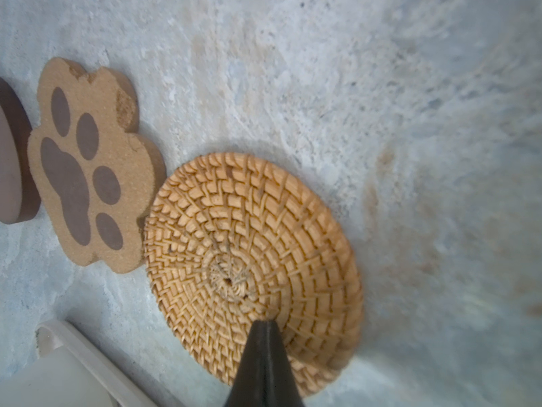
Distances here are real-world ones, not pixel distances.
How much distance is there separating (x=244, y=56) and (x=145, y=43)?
0.174ft

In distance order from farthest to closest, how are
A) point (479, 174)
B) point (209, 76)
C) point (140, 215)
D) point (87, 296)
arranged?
point (87, 296), point (140, 215), point (209, 76), point (479, 174)

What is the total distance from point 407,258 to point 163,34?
12.5cm

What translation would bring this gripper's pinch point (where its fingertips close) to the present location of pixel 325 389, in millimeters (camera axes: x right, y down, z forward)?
(27, 22, 2)

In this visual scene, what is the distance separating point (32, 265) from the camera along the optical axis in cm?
20.4

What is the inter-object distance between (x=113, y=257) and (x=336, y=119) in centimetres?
14.0

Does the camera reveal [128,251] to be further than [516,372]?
Yes

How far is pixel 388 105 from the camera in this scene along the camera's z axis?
0.069 meters

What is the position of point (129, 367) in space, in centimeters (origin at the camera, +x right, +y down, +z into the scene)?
(-10.4, 11.2, 16.4)

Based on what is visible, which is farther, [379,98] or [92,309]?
[92,309]

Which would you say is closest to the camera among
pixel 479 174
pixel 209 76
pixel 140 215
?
pixel 479 174

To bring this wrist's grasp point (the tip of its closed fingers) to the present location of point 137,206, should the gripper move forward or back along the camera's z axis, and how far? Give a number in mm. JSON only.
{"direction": "forward", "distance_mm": 20}

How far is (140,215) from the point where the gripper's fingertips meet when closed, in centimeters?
8.0

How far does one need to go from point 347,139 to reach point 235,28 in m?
0.056

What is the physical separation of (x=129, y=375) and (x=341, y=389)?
0.527ft

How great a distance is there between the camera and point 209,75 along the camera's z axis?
0.091 metres

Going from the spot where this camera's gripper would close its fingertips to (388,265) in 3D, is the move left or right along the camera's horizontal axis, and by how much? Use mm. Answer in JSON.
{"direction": "right", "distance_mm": 43}

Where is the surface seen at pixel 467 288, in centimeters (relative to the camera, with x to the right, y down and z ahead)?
(5.8, 2.3, 6.9)

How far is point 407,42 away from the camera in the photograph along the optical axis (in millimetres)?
64

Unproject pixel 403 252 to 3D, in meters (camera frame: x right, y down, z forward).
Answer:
(0.042, 0.015, 0.074)

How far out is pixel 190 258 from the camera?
106mm

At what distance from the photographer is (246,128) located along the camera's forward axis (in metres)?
0.089

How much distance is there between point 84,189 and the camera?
0.132 m

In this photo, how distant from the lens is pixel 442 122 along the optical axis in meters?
0.064

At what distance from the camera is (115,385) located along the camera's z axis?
15.4 cm

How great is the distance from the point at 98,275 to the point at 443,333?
0.196 m
